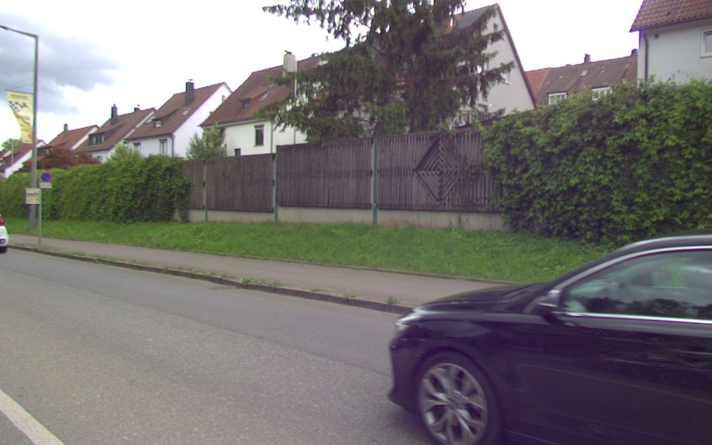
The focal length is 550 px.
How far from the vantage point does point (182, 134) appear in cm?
5040

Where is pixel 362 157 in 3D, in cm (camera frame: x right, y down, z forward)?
(20, -188, 1621)

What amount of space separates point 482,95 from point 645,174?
9450 millimetres

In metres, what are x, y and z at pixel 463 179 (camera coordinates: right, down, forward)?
(2.69, -1.04, 13.39)

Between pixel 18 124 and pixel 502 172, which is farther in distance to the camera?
pixel 18 124

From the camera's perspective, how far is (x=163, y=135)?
168 ft

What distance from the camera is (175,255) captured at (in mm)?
18946

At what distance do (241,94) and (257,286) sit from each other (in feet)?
126

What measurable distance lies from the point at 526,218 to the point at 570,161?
2.00 m

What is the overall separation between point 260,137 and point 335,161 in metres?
24.5

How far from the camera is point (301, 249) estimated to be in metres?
15.2

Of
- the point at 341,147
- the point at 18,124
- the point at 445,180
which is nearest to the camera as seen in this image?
the point at 445,180

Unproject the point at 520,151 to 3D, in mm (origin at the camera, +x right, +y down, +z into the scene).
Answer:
(3662, -1533, 11815)

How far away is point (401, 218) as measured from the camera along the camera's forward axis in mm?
15207

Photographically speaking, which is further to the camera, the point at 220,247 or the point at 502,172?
the point at 220,247

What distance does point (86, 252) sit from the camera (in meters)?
21.5

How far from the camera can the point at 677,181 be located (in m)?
9.15

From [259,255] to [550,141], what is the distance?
8.76m

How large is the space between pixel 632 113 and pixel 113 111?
222 feet

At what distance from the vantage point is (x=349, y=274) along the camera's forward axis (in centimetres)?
1251

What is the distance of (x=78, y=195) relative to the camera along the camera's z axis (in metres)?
32.4

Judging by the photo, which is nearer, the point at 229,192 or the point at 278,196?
the point at 278,196

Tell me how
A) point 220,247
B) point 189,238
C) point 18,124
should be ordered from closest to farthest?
1. point 220,247
2. point 189,238
3. point 18,124
